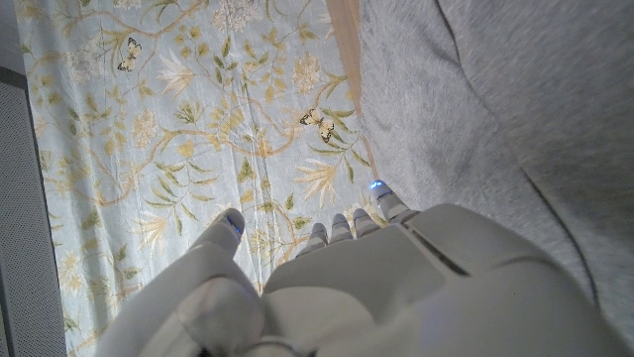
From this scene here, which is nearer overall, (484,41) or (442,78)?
(484,41)

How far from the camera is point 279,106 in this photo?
544mm

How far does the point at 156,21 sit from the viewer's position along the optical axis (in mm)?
585

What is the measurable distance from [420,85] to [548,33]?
0.091 metres

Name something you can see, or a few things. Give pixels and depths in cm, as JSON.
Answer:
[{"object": "grey cloth", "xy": [515, 118], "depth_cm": 11.5}]

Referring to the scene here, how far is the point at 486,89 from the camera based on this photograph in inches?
4.93

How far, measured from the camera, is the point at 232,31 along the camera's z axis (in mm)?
566

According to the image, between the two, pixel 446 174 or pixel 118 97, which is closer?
pixel 446 174

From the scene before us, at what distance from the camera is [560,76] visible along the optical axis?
92 mm

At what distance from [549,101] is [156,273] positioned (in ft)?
2.298

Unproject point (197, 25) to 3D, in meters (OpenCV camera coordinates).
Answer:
(-0.299, -0.379, 0.575)

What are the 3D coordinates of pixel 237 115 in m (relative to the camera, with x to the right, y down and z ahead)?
(-0.188, -0.157, 0.551)

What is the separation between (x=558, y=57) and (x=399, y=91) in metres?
0.143

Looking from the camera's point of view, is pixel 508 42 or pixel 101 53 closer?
pixel 508 42

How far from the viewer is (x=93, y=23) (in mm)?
597

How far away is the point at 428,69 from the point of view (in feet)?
0.536

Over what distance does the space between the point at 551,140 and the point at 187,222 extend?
0.617 m

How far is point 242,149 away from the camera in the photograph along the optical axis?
545 millimetres
